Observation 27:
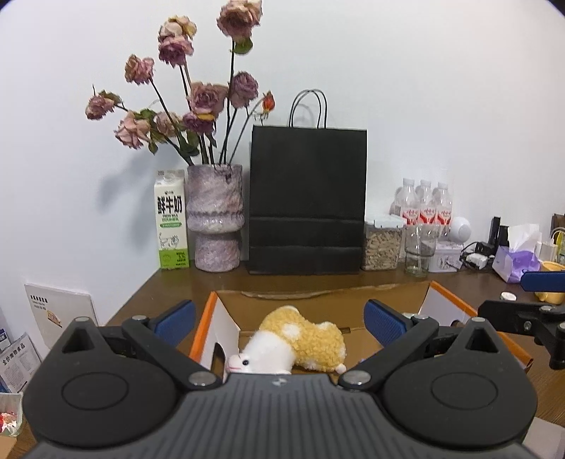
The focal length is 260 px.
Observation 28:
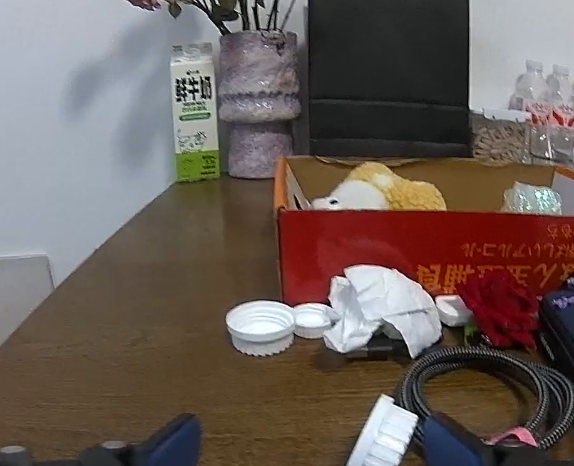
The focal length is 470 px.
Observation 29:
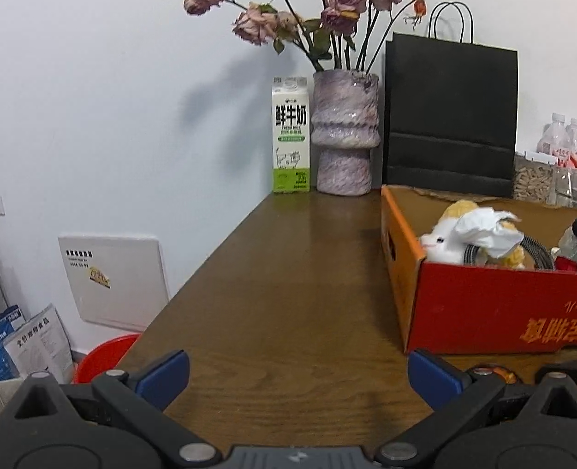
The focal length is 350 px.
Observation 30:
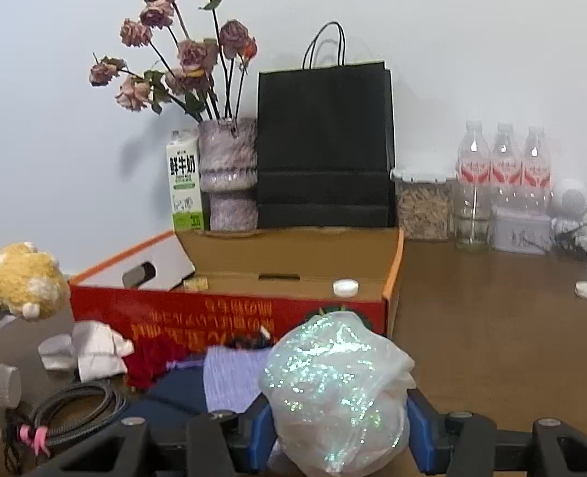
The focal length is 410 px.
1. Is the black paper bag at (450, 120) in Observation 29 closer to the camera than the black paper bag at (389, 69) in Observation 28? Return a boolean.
True
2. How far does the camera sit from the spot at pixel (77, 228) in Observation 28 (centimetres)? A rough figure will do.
91 cm.
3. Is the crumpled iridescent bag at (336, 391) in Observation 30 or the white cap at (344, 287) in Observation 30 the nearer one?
The crumpled iridescent bag.
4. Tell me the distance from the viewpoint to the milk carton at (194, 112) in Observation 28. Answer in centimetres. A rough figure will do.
74 cm.
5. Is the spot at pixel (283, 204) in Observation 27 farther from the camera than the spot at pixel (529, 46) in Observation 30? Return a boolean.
False
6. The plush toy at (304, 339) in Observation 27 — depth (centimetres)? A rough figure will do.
27 cm.
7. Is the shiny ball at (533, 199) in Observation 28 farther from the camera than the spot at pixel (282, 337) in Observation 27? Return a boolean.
True
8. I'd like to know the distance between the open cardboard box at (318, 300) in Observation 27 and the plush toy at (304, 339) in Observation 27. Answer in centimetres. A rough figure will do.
9 cm.
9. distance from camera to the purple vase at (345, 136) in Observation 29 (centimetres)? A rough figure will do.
61 cm.
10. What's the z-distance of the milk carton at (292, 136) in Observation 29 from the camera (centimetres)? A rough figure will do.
65 cm.
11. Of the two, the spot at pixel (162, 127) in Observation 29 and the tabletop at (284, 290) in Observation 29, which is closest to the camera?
The tabletop at (284, 290) in Observation 29.
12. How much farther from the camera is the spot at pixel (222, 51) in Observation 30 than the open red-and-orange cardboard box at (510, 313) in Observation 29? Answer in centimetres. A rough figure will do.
51 cm.
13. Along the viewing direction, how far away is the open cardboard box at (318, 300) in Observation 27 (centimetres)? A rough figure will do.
35 cm.
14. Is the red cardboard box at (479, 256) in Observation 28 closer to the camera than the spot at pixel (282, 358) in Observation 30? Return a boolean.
False
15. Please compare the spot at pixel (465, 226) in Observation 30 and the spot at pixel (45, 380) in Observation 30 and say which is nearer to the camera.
The spot at pixel (45, 380) in Observation 30.
